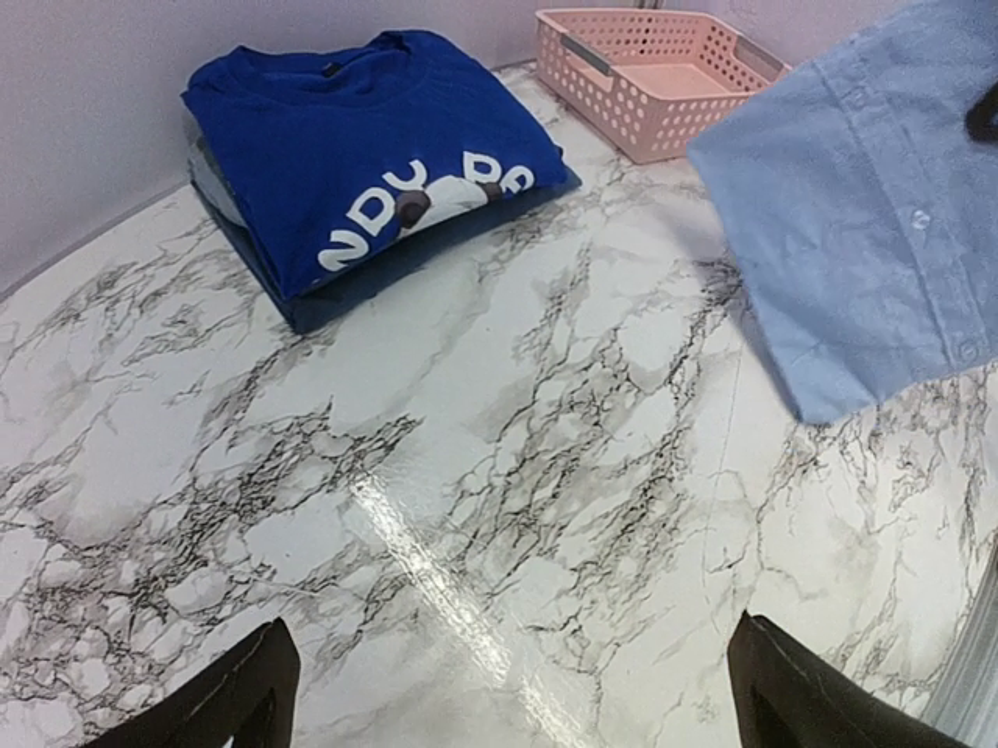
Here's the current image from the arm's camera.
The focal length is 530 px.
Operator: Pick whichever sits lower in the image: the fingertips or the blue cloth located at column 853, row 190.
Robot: the fingertips
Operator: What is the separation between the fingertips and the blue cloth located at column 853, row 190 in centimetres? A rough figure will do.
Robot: roughly 34 cm
